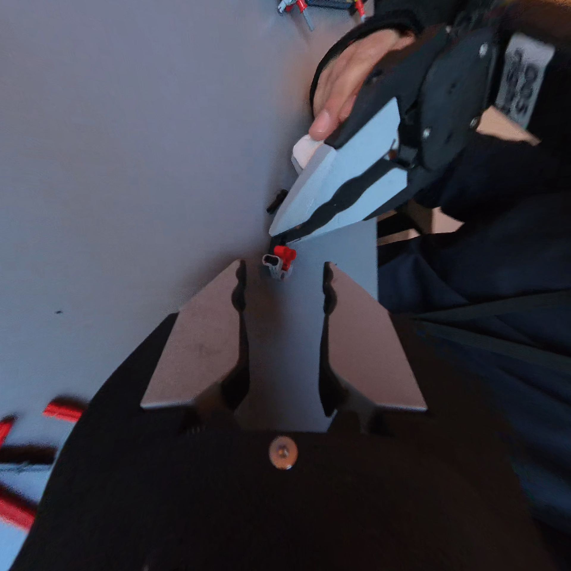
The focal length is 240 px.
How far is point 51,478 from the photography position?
0.162ft

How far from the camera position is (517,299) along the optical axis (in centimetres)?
24.3

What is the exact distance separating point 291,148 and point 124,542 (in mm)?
229

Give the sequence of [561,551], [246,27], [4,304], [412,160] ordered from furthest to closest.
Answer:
[561,551] → [246,27] → [412,160] → [4,304]

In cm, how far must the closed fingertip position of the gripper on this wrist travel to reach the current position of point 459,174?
33.0

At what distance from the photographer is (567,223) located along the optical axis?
245 millimetres

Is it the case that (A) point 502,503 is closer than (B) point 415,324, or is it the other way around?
(A) point 502,503

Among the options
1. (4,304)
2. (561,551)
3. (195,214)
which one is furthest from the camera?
(561,551)

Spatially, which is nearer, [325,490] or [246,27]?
[325,490]

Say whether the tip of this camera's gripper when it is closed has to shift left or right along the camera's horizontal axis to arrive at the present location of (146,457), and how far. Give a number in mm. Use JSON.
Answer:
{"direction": "left", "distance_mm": 28}

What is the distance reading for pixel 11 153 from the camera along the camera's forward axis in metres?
0.089

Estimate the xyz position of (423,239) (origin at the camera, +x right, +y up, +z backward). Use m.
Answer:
(0.203, 0.068, -0.352)

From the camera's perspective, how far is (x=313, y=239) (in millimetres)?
209

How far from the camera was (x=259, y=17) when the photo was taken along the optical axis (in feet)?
0.629

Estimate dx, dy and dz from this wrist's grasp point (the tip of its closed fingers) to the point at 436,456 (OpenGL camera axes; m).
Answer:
(0.034, -0.053, 0.099)

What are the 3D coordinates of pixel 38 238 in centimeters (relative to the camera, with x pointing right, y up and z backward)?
(-9.5, 1.8, -9.2)

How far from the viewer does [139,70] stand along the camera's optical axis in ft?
0.406

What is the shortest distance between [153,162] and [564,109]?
19.9cm

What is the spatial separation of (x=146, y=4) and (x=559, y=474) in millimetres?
456

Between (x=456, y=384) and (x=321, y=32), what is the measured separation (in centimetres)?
35.6

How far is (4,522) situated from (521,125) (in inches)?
11.30

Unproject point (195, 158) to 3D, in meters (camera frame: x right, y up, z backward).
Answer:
(-0.053, 0.075, -0.141)

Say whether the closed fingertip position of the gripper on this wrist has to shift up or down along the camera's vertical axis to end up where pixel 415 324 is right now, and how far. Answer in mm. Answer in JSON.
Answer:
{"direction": "down", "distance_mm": 64}

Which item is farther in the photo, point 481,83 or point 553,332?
point 553,332

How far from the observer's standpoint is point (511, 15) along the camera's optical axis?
0.125 meters

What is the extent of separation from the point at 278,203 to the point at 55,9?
132mm

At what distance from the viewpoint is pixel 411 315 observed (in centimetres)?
31.3
